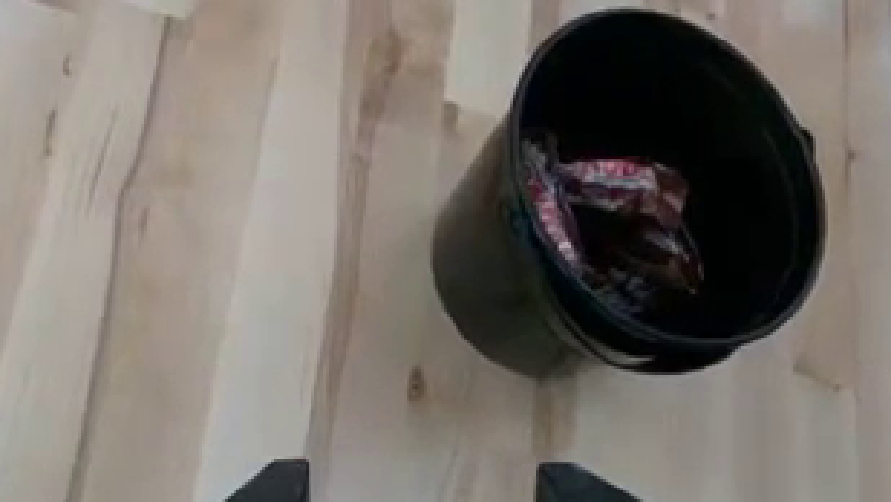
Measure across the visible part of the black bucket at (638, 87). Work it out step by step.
True size ≈ 14.2 cm
Edge pixels: (493, 133), (794, 310)
Apparent size = √((794 - 493)² + (310 - 133)²) = 349 px
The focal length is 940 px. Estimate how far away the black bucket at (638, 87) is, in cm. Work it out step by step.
Distance from the camera = focal length · true size / apparent size = 940 · 14.2 / 349 = 38.2 cm
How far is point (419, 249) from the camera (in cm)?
45.5
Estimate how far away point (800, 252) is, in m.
0.387
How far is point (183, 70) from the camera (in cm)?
44.2
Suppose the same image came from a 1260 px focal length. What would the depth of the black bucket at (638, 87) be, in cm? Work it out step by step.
Distance from the camera = focal length · true size / apparent size = 1260 · 14.2 / 349 = 51.3 cm
